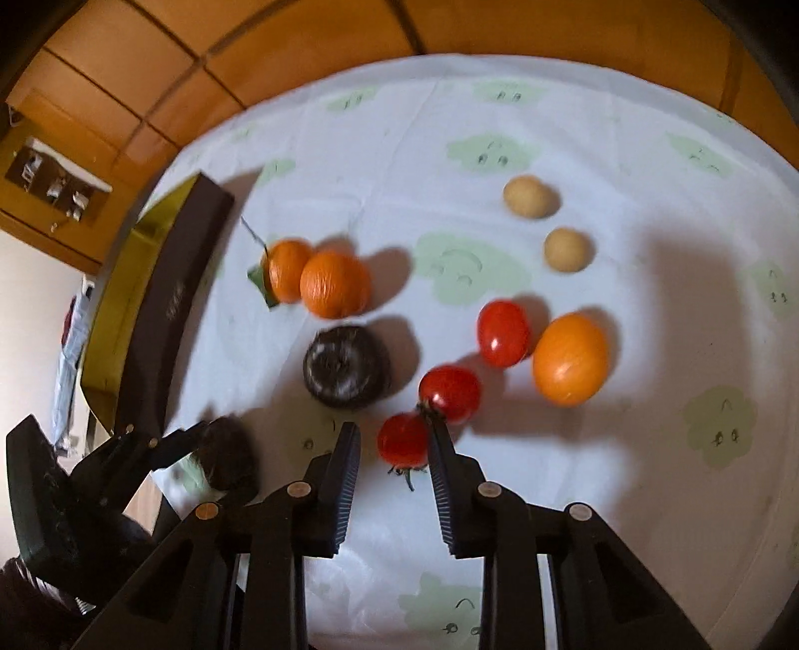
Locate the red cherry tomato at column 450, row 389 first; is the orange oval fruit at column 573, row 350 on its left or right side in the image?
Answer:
right
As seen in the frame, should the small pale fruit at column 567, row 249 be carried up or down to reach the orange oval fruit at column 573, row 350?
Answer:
down
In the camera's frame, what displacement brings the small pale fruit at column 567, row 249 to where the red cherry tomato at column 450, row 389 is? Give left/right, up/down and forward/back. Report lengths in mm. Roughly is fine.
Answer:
left 61 / down 66 / forward 0
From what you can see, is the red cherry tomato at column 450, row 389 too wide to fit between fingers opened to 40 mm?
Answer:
no
